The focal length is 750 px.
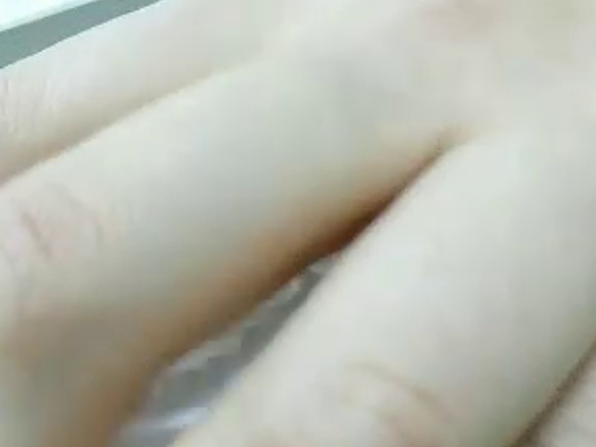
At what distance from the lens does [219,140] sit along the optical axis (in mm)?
65

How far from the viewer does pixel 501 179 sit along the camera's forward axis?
64 mm

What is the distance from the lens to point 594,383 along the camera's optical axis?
0.068 m

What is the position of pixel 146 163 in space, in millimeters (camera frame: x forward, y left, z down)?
(64, 13, -5)

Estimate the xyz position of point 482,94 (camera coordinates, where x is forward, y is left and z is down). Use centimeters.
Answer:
(7.0, -1.8, -1.2)

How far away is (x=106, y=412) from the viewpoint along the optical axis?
0.212 ft

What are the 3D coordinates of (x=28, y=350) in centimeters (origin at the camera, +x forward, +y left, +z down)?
(6.0, 2.2, 1.1)

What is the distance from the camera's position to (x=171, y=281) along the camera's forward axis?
0.063m

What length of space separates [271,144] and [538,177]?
0.024m

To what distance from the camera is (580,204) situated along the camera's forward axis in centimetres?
6.3

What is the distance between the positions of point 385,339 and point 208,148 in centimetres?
2.2

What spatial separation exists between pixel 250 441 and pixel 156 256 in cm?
1.7

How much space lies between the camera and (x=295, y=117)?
0.067m

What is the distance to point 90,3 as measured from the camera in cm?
149.1

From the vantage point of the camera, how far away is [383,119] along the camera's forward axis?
2.67 inches

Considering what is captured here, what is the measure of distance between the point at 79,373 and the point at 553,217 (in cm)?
4.2
